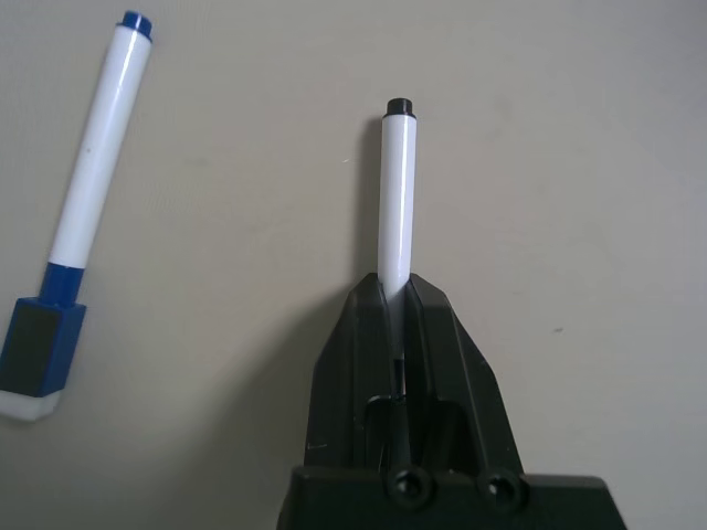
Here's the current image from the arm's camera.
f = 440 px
<question>How far is the spot at [657, 477] from where the picture was taken?</question>
<answer>15.2 cm</answer>
<question>how far between the spot at [180, 375] and the spot at [477, 50]</question>
<answer>15.1 cm</answer>
<question>Taking 30 cm as the threshold, is the spot at [180, 375] beyond it from the camera? (yes/no)</question>
<answer>no</answer>
<question>need distance the spot at [126, 393] to the spot at [657, 477]</question>
<answer>18.4 cm</answer>
